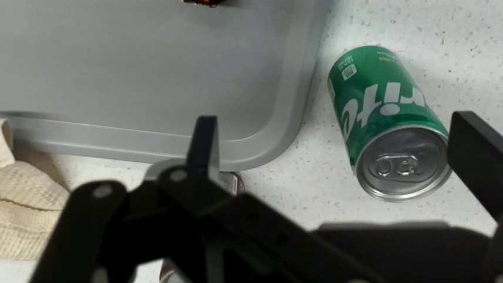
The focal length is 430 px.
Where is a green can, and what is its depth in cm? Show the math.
Location: (393, 132)
Edge pixels: (343, 135), (429, 109)
Size in the image = sqrt((429 - 343)^2 + (135 - 109)^2) = 90 px
Physical size ≈ 5.0 cm
Depth = focal length * physical size / size in the image = 430 * 5.0 / 90 = 23.9 cm
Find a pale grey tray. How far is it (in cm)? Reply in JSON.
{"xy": [36, 29], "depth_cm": 30.7}
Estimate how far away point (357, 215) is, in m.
0.40
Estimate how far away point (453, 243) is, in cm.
8.9
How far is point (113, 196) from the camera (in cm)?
10.3
